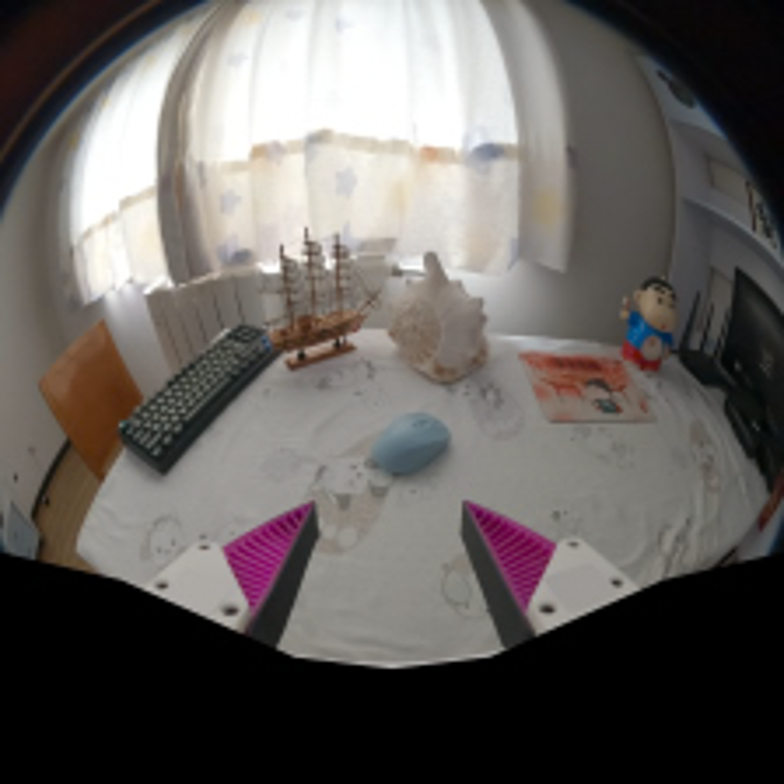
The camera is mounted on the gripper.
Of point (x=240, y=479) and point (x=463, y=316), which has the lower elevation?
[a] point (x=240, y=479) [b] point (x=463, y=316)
[a]
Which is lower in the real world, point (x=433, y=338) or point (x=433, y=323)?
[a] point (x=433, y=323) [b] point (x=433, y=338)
[b]
